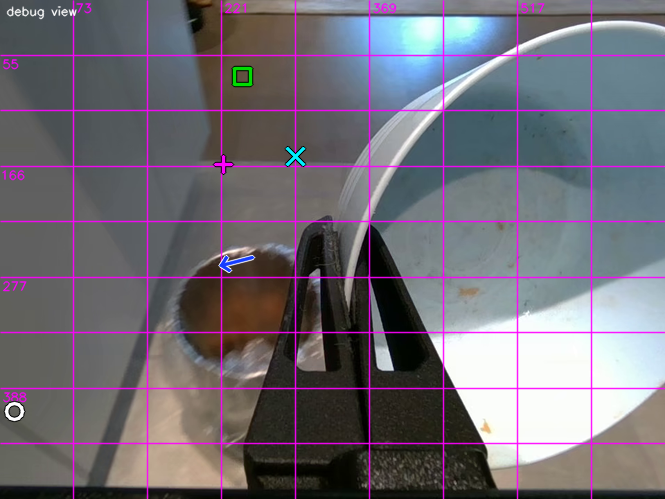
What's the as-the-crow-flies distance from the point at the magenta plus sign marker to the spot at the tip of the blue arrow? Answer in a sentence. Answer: The distance is about 24.2 inches.
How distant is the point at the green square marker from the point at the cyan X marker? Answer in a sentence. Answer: That's roughly 18.0 inches.
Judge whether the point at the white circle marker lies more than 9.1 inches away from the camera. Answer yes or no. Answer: Yes
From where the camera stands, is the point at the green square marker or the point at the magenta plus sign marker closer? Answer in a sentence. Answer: It's the point at the magenta plus sign marker.
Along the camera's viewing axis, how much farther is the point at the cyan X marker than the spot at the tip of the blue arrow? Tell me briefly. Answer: Just about 23.1 inches.
